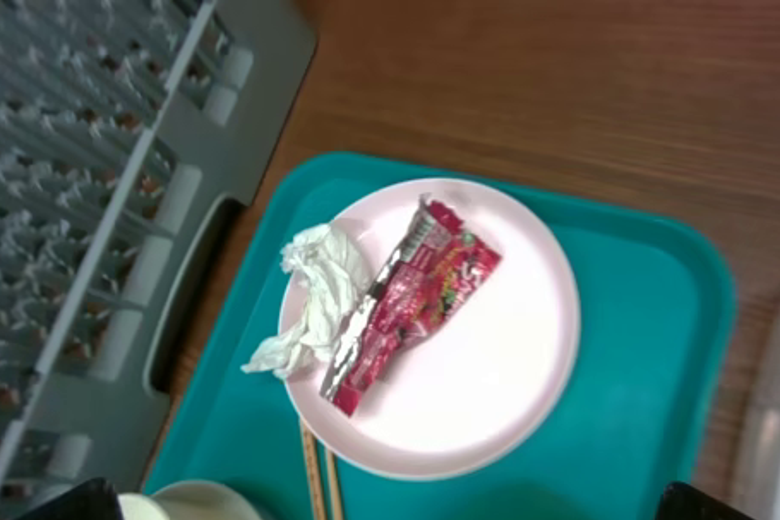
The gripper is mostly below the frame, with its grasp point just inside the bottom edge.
The left/right gap between the gripper fingers and the plate at (460, 400) measures 43 mm to the right.
Measured from the camera, the plate at (460, 400) is 329 mm away.
